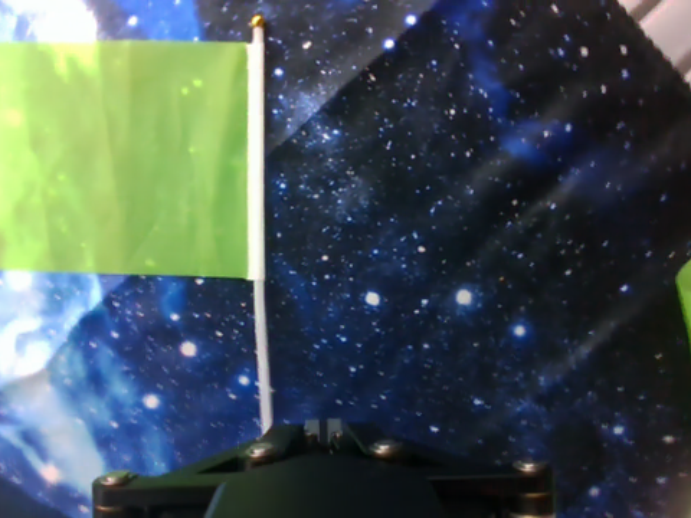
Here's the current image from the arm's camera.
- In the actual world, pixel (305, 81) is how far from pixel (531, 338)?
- ~20.0 centimeters
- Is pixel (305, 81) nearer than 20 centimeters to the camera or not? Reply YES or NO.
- NO
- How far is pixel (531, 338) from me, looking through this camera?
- ~38.2 centimeters
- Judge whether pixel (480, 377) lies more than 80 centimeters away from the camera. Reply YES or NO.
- NO
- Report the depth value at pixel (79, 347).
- ~38.9 centimeters
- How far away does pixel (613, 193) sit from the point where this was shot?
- ~37.6 centimeters
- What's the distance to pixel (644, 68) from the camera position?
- ~37.2 centimeters
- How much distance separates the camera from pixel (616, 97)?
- ~37.3 centimeters
